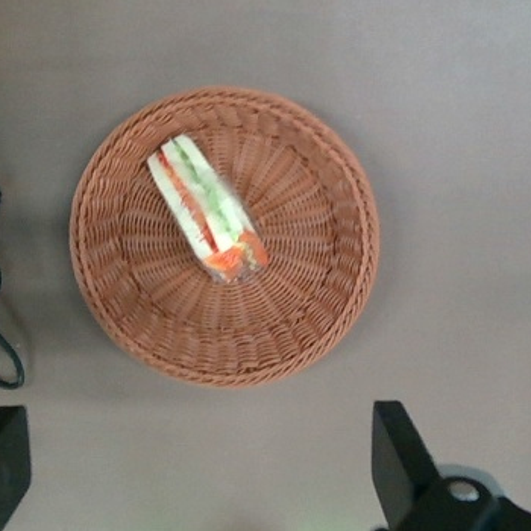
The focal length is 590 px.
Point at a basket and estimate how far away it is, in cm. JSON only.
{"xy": [311, 245], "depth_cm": 60.1}
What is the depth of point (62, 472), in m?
0.672
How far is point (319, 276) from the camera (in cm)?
60.5
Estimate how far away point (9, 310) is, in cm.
63.2
